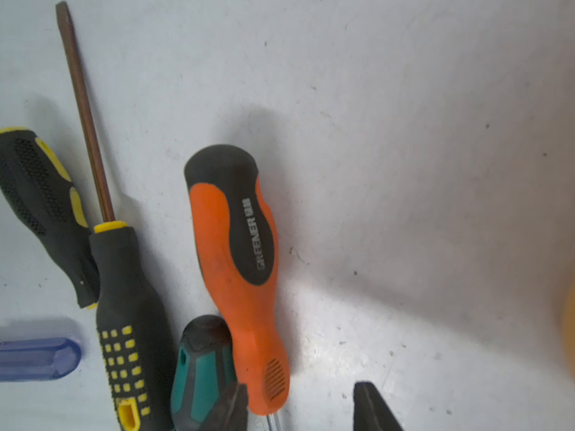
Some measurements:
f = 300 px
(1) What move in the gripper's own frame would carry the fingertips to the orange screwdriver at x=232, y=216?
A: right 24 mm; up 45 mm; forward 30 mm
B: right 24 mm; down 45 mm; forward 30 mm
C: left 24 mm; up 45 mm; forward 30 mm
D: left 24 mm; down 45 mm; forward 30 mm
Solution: C
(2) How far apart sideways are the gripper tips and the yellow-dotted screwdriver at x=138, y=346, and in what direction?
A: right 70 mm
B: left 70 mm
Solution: B
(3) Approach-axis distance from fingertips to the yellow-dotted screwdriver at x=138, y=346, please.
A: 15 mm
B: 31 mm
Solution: B
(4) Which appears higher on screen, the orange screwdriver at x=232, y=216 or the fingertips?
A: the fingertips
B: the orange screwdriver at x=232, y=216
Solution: B
